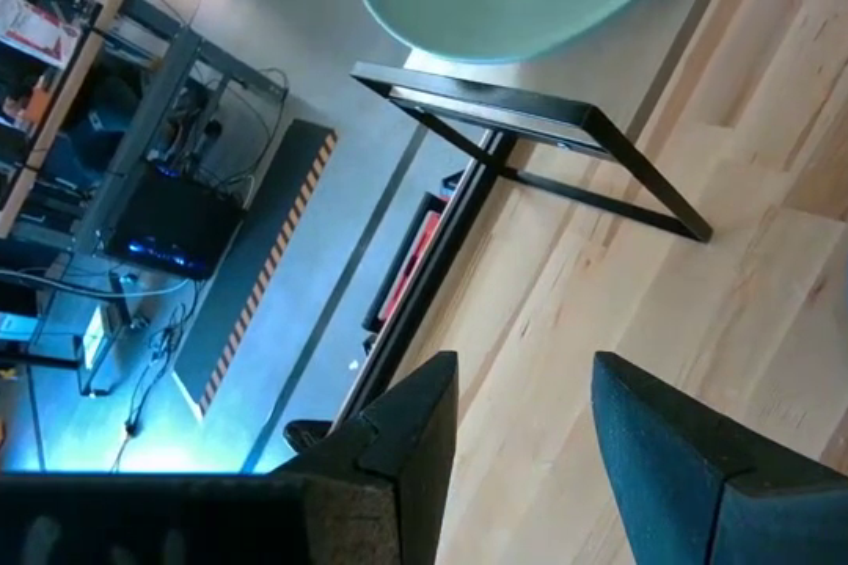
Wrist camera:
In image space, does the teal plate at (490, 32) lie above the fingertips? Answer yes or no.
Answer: Yes.
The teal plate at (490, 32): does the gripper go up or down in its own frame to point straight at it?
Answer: Up.
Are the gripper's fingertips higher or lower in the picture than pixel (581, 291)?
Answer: Lower.
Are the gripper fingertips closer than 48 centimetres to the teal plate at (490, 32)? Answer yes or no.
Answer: Yes.
